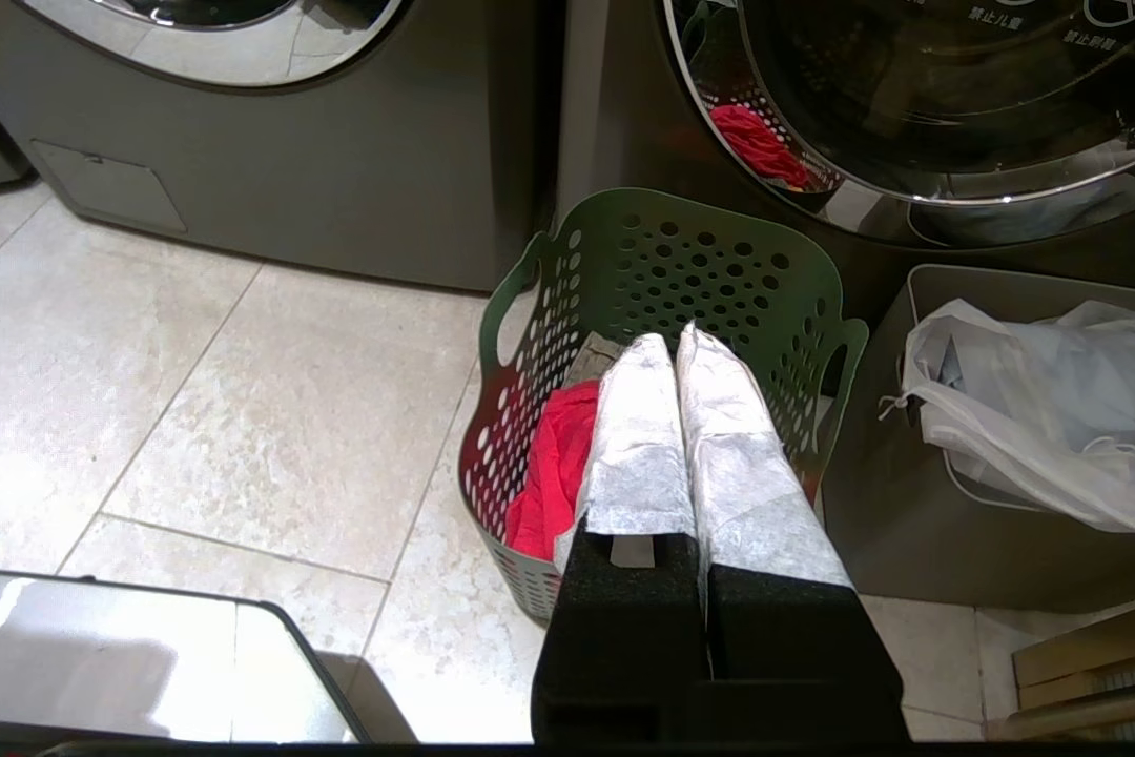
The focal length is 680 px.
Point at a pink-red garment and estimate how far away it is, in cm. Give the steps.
Pixel: (743, 127)
Edge pixels: (723, 106), (794, 188)
Size in the image = √((794 − 723)² + (188 − 106)²) = 108 px
Real size ≈ 10.6 cm
Depth = focal length × real size / size in the image = 680 × 10.6 / 108 = 66.7 cm
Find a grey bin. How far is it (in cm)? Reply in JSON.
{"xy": [934, 545], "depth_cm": 65.6}
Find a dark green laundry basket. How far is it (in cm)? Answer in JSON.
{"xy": [659, 261], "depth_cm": 73.6}
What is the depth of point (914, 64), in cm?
55.6
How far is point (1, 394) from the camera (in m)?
0.805
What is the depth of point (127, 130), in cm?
77.6
